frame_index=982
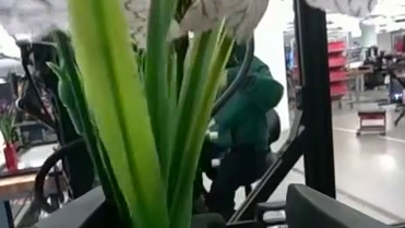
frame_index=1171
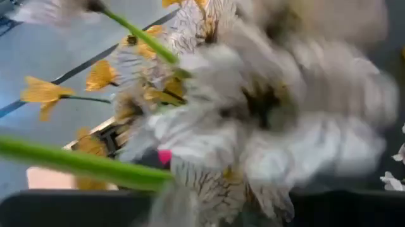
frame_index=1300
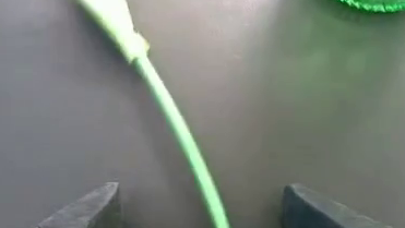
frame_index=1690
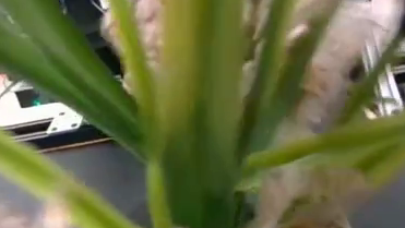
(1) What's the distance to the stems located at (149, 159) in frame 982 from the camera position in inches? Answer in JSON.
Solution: {"value_in": 3.5}
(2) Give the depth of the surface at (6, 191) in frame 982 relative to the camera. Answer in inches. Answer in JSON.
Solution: {"value_in": 55.7}
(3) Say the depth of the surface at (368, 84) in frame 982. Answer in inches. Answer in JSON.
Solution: {"value_in": 199.7}
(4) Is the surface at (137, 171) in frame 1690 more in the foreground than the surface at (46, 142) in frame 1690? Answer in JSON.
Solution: {"value": true}
